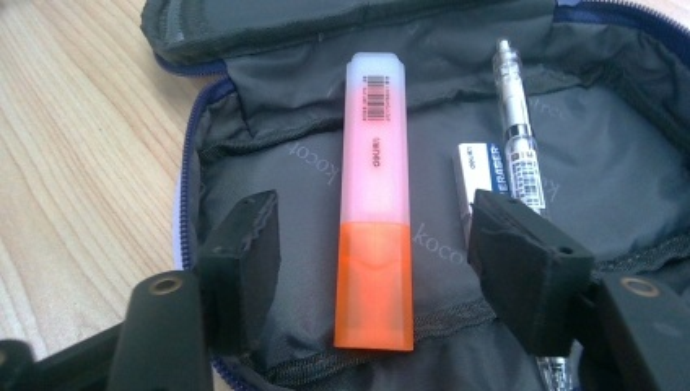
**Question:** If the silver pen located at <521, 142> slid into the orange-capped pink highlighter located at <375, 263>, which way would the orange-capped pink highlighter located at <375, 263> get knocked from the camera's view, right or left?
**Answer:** left

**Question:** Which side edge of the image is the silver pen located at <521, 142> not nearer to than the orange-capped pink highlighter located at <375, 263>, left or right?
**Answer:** left

